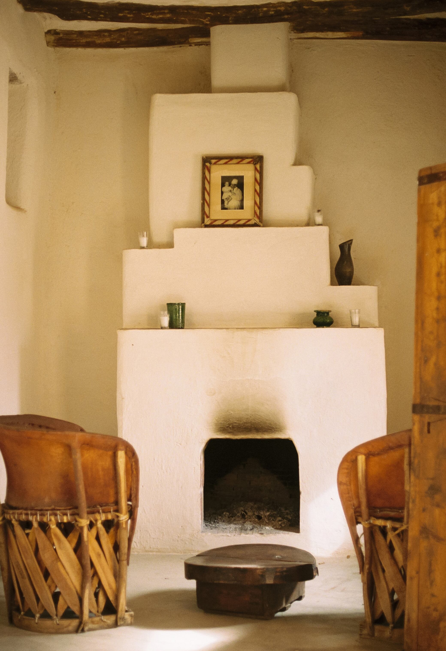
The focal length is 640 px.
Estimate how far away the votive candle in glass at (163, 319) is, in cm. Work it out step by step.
Opposite edges: (164, 310), (164, 328)
Actual size ≈ 11.3 cm
Size in pixels = 328 - 310 = 18 px
Distance = focal length * actual size / size in pixels = 640 * 11.3 / 18 = 401.8 cm
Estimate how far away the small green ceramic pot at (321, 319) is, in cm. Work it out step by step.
Opposite edges: (312, 321), (333, 321)
Actual size ≈ 13.0 cm
Size in pixels = 333 - 312 = 21 px
Distance = focal length * actual size / size in pixels = 640 * 13.0 / 21 = 396.2 cm
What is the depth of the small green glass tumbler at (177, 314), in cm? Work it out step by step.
Opposite edges: (176, 302), (176, 328)
Actual size ≈ 16.2 cm
Size in pixels = 328 - 302 = 26 px
Distance = focal length * actual size / size in pixels = 640 * 16.2 / 26 = 398.8 cm
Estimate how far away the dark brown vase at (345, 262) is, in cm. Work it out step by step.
Opposite edges: (344, 242), (344, 285)
Actual size ≈ 28.5 cm
Size in pixels = 285 - 242 = 43 px
Distance = focal length * actual size / size in pixels = 640 * 28.5 / 43 = 424.2 cm
